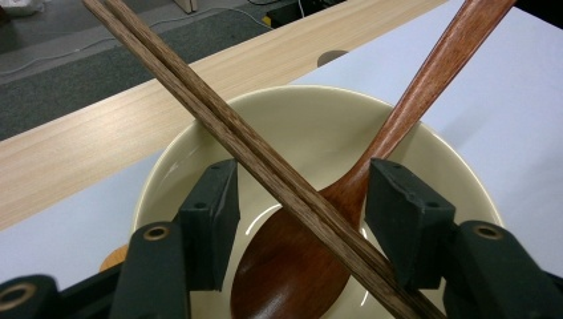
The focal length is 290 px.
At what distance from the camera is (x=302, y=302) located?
11.7cm

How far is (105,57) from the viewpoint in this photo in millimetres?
1226

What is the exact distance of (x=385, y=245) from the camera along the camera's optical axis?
0.080 meters

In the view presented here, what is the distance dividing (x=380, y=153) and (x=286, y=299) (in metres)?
0.071

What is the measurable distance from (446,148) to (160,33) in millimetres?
1509

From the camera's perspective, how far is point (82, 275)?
14.1 centimetres

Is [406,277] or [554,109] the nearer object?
[406,277]

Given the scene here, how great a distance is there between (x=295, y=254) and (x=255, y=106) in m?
0.065

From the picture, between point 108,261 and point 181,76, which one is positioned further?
point 108,261

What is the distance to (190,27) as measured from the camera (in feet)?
4.558

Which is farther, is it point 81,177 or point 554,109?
point 554,109

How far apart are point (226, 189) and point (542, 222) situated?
0.201 meters

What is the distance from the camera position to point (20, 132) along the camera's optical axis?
97.4cm

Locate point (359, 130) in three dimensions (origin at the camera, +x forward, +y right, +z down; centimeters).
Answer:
(13.4, 3.6, -1.3)

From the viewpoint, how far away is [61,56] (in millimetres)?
1214

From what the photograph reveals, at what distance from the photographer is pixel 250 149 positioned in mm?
88

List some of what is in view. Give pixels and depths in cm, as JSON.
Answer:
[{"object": "wooden spoon", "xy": [351, 184], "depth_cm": 11.6}, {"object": "cream bowl", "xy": [319, 125], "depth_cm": 13.5}]

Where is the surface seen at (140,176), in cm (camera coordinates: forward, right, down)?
(17.4, -8.5, 1.0)
